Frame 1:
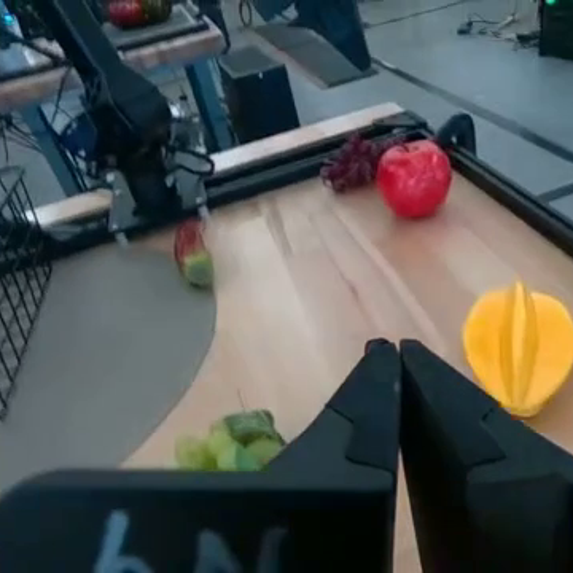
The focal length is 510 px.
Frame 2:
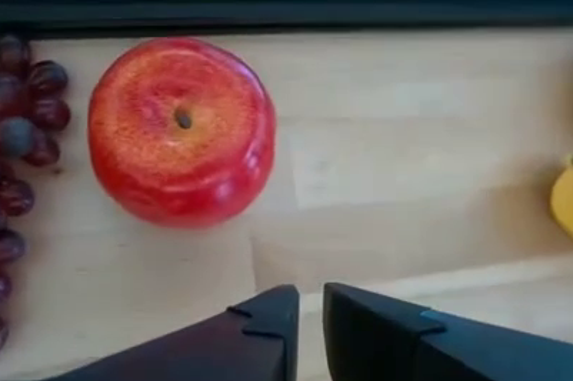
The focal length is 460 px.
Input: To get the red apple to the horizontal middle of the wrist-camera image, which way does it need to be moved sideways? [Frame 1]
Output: left
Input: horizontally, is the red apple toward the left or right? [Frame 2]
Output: left
